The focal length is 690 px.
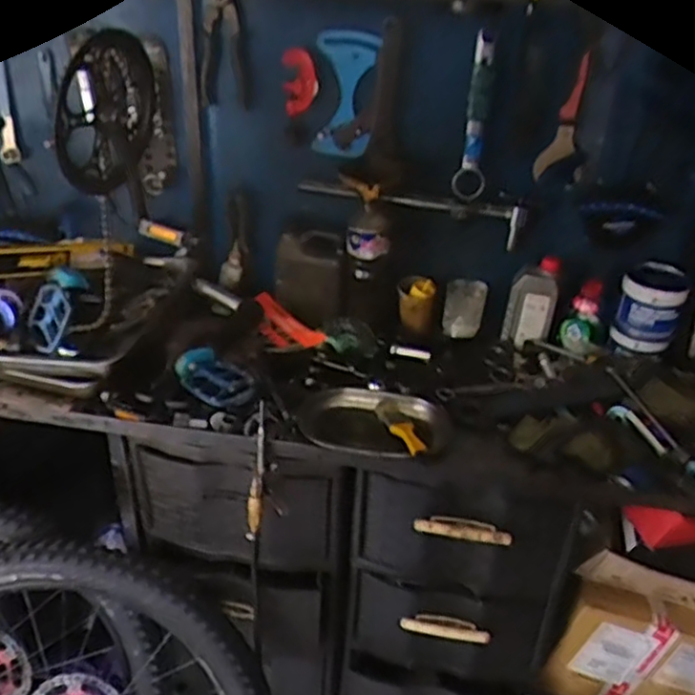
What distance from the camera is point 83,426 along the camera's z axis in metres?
1.026

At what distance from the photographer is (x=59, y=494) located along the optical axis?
1635 mm

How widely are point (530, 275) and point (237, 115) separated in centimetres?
57.5

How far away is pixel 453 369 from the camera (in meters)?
1.224

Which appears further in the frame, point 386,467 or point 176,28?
point 176,28

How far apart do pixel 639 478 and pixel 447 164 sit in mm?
582

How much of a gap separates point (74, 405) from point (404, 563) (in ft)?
1.865

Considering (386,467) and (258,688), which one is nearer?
(386,467)

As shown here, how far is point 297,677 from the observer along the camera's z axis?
4.300ft

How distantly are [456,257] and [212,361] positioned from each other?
0.474 meters

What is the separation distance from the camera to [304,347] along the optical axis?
120.3 centimetres

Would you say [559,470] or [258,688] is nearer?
[559,470]

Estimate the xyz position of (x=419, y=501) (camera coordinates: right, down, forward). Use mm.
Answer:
(107, 229, 1029)

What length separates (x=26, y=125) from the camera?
125.2cm

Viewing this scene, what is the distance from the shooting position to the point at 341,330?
124.5 centimetres

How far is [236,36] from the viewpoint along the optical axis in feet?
3.627

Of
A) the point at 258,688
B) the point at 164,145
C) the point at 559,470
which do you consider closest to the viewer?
the point at 559,470

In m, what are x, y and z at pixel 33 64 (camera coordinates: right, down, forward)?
(-0.536, -0.484, 1.183)

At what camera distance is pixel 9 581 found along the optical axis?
107.9cm

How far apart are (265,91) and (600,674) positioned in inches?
45.79

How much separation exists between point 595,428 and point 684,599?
38.4 centimetres

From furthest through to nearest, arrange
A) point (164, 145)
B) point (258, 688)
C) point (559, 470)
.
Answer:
point (164, 145) > point (258, 688) > point (559, 470)

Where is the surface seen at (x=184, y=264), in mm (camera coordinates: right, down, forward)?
(-307, -156, 1305)
